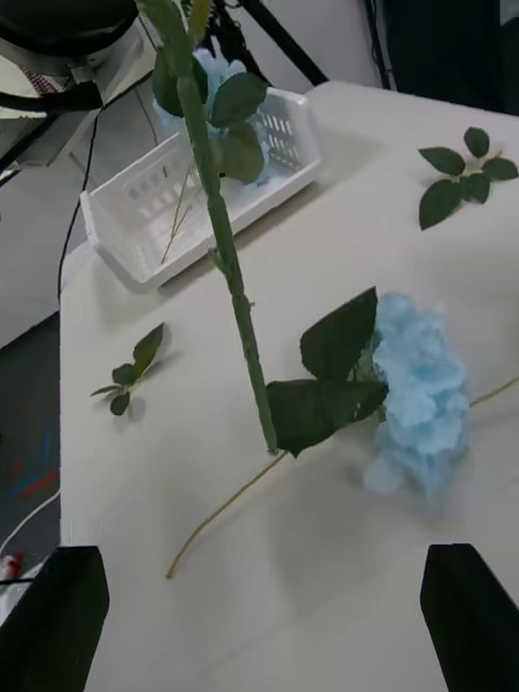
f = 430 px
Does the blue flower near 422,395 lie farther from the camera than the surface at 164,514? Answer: No
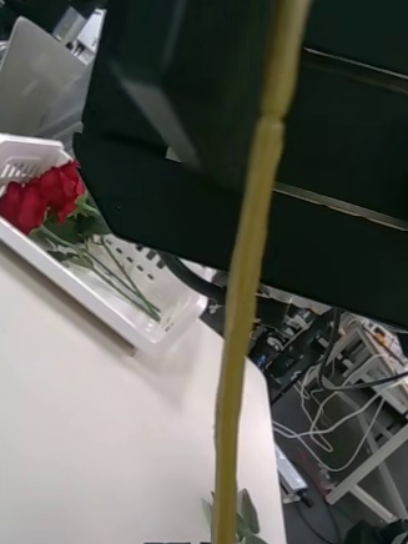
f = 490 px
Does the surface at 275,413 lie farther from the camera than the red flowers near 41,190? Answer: Yes
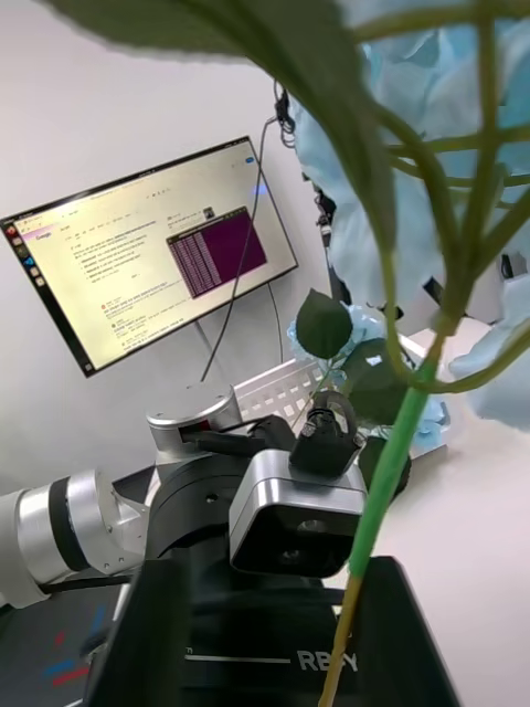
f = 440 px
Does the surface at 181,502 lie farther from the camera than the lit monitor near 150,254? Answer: No
